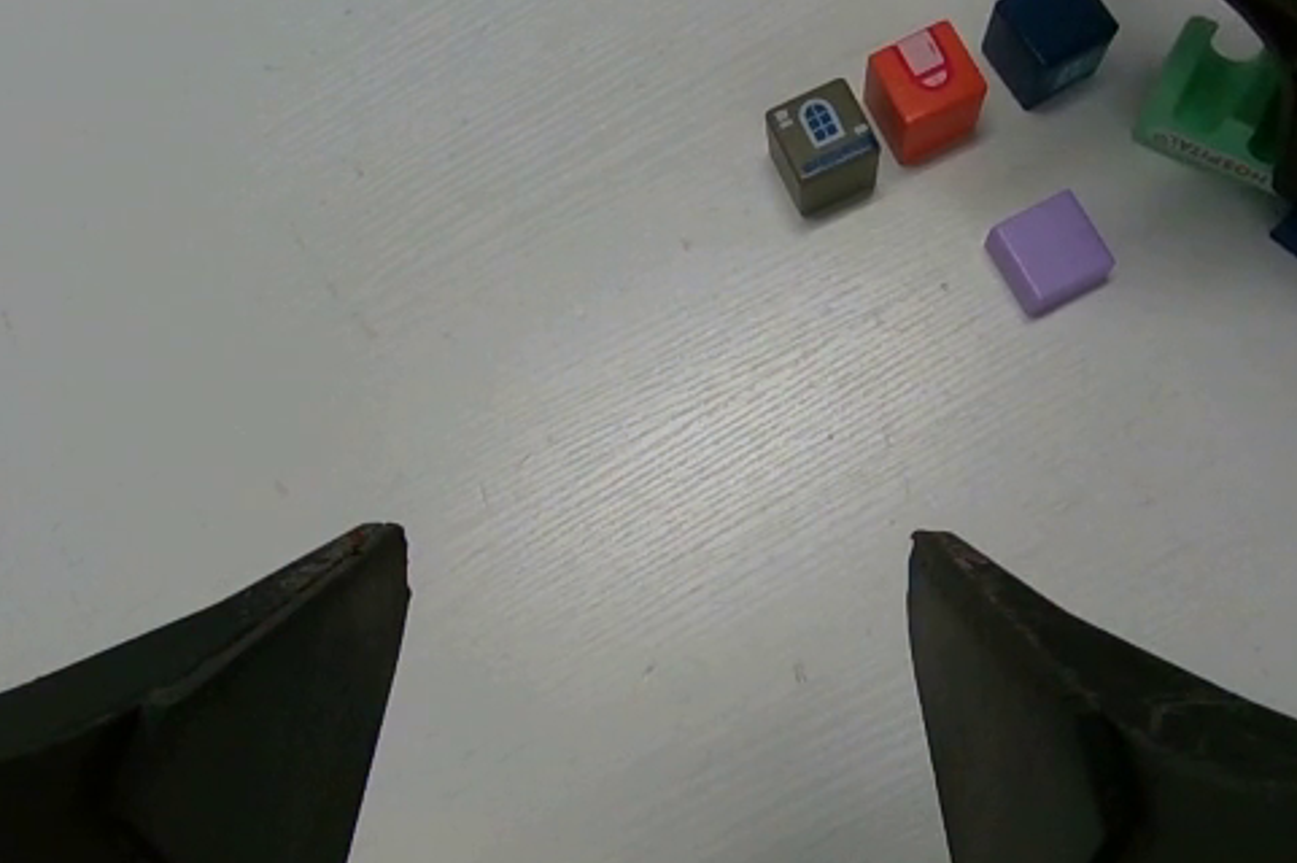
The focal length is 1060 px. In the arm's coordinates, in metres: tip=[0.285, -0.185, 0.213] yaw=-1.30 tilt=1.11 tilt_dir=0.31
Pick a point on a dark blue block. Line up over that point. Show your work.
Dark blue block: at (1052, 33)
Going straight down, the gripper lands at: (723, 623)
Gap right in the image ≈ 0.109 m
Gap up in the image ≈ 0.187 m
Image right, in the arm's axes = (cos(yaw), sin(yaw)) = (cos(-1.30), sin(-1.30)) = (0.267, -0.964)
Image up, in the arm's axes = (-sin(yaw), cos(yaw)) = (0.964, 0.267)
Move = gap right × image right + gap up × image up = 0.109 × (0.267, -0.964) + 0.187 × (0.964, 0.267) = (0.209, -0.055) m
Target = tip + move = (0.285, -0.185) + (0.209, -0.055) = (0.494, -0.240) m
Distance to move = √(0.209² + (-0.055)²) = 0.216 m
Lined up before moving (within 0.02 m)? 0.216 ≥ 0.02, so no
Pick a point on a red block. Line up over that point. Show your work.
Red block: at (926, 93)
Going straight down, the gripper lands at: (723, 623)
Gap right in the image ≈ 0.068 m
Gap up in the image ≈ 0.168 m
Image right, in the arm's axes = (cos(yaw), sin(yaw)) = (cos(-1.30), sin(-1.30)) = (0.267, -0.964)
Image up, in the arm's axes = (-sin(yaw), cos(yaw)) = (0.964, 0.267)
Move = gap right × image right + gap up × image up = 0.068 × (0.267, -0.964) + 0.168 × (0.964, 0.267) = (0.180, -0.021) m
Target = tip + move = (0.285, -0.185) + (0.180, -0.021) = (0.465, -0.206) m
Distance to move = √(0.180² + (-0.021)²) = 0.181 m
Lined up before moving (within 0.02 m)? 0.181 ≥ 0.02, so no
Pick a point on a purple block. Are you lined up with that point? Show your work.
Purple block: at (1052, 254)
Going straight down, the gripper lands at: (723, 623)
Gap right in the image ≈ 0.108 m
Gap up in the image ≈ 0.117 m
Image right, in the arm's axes = (cos(yaw), sin(yaw)) = (cos(-1.30), sin(-1.30)) = (0.267, -0.964)
Image up, in the arm's axes = (-sin(yaw), cos(yaw)) = (0.964, 0.267)
Move = gap right × image right + gap up × image up = 0.108 × (0.267, -0.964) + 0.117 × (0.964, 0.267) = (0.142, -0.073) m
Target = tip + move = (0.285, -0.185) + (0.142, -0.073) = (0.427, -0.258) m
Distance to move = √(0.142² + (-0.073)²) = 0.160 m
Lined up (within 0.02 m)? 0.160 ≥ 0.02, so no
